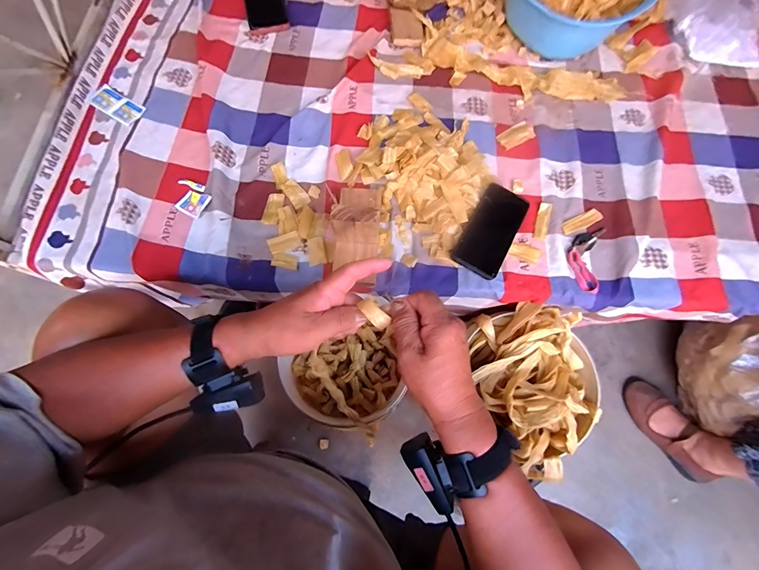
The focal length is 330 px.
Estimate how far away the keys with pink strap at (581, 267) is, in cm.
54.1
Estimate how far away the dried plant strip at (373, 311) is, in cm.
34.0
